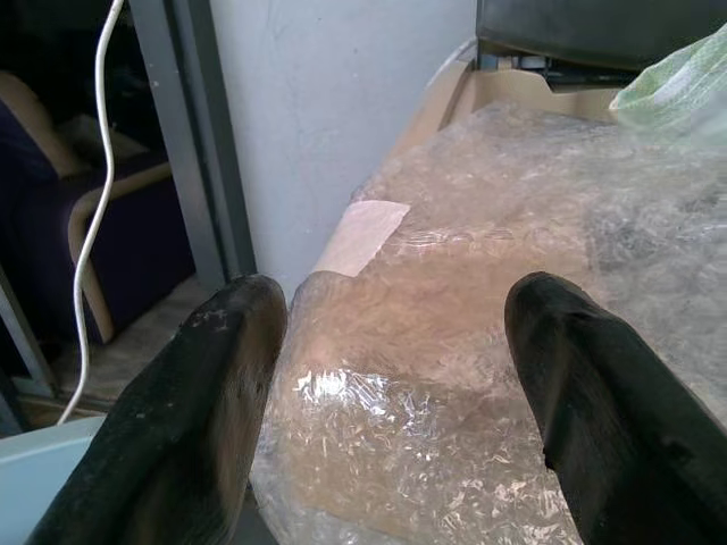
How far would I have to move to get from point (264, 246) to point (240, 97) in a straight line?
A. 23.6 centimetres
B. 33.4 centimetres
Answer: A.
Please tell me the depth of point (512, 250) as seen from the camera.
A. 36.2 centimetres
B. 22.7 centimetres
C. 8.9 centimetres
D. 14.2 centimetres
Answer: D.
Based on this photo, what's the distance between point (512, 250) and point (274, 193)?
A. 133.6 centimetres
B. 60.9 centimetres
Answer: B.
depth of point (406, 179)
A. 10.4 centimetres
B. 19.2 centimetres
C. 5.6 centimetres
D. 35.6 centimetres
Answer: B.
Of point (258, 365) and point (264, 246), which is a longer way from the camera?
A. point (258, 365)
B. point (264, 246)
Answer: B.
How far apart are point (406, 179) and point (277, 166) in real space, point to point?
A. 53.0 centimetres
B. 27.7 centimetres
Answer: A.
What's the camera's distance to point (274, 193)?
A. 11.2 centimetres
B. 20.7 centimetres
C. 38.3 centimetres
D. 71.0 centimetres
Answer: D.
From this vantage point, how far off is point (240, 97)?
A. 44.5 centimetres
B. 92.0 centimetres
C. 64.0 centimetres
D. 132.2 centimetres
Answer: C.
